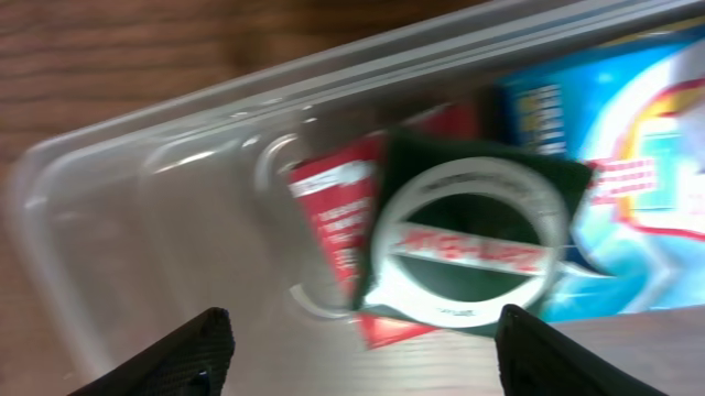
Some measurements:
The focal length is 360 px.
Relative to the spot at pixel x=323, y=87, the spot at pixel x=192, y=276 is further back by 4 cm.
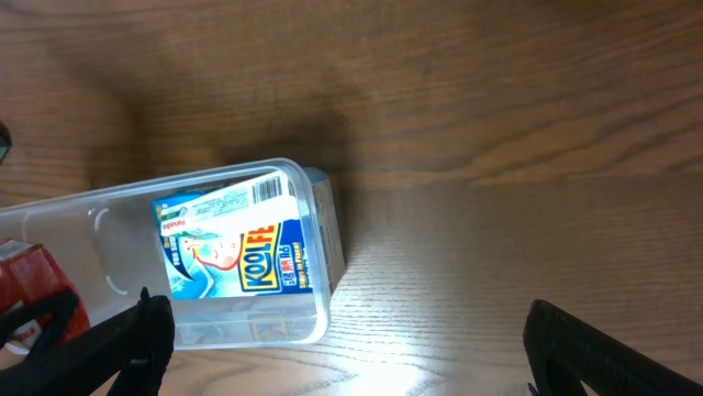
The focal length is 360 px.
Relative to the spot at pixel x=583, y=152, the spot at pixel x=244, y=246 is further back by 4 cm.
